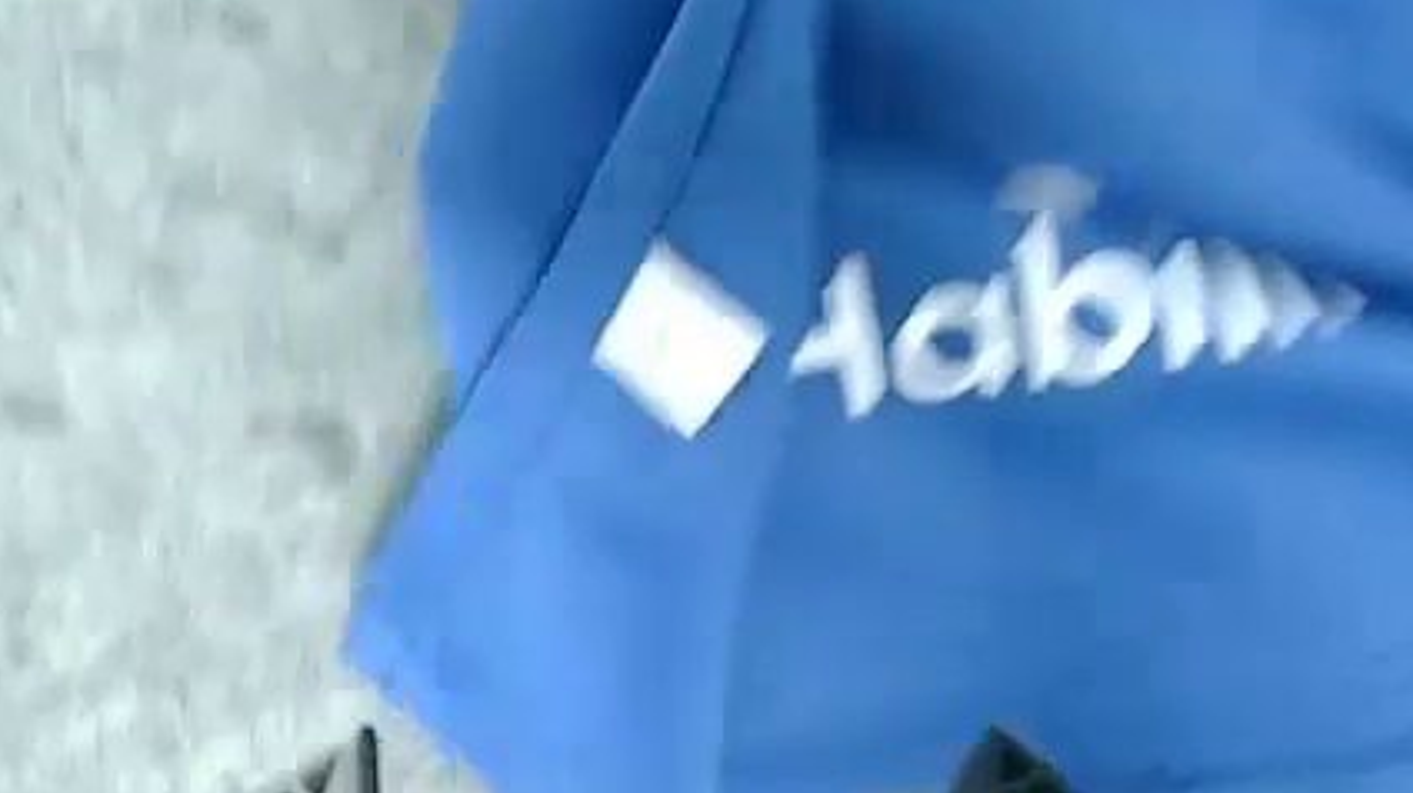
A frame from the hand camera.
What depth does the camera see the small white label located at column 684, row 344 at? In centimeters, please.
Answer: 22.2 centimeters
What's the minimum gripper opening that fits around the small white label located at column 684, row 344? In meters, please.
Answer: 0.022 meters
